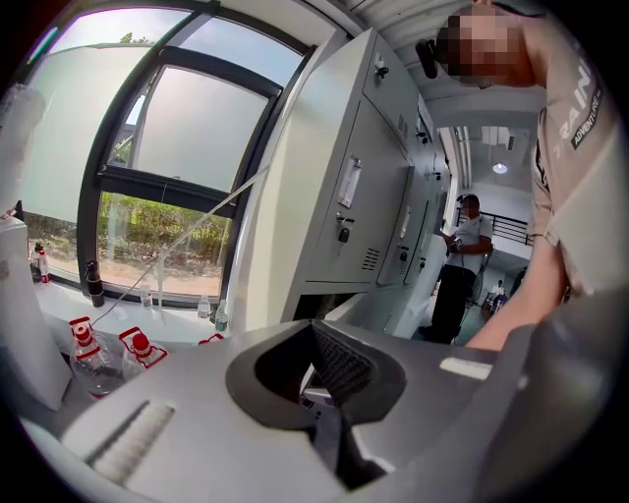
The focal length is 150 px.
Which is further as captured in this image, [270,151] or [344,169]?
[270,151]

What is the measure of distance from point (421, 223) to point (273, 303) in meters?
0.699

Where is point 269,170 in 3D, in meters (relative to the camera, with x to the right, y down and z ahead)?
(-0.169, -0.314, 0.534)

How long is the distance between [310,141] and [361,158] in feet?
0.420

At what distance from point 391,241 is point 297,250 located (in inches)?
13.27

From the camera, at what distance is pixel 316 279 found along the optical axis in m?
0.299

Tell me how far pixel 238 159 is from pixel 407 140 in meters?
0.850

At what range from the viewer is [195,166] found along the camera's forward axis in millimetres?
628

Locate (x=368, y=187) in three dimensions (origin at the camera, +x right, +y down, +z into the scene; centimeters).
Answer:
(12.8, -14.5, 31.6)

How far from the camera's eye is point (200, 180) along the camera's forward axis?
26.05 inches

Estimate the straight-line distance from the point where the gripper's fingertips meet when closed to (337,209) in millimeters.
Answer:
220

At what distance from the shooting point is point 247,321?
44.4cm

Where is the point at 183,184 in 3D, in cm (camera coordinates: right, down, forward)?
(-69.0, -35.1, 60.6)

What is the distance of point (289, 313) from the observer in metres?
0.283

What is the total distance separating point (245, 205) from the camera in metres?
0.779

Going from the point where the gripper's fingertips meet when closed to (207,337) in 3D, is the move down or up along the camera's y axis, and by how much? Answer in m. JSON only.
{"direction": "down", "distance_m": 0.389}

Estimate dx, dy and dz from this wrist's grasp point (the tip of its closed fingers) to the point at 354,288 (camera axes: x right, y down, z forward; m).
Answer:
(0.106, 0.053, 0.283)

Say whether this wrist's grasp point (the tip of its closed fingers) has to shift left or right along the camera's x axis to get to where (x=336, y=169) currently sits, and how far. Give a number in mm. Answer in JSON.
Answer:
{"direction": "right", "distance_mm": 36}

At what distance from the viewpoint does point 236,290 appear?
63.1 centimetres

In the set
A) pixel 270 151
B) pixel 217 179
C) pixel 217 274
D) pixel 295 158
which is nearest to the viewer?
pixel 295 158

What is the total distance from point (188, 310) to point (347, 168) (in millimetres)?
1080

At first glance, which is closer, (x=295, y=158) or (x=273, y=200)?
(x=295, y=158)

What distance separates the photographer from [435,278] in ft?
3.393

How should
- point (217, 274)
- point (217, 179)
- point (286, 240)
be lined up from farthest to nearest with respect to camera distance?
point (217, 274) → point (217, 179) → point (286, 240)

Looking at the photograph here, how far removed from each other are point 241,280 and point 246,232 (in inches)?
8.53

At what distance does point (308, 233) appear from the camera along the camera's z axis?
0.257m

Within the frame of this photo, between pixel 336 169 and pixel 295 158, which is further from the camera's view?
pixel 295 158
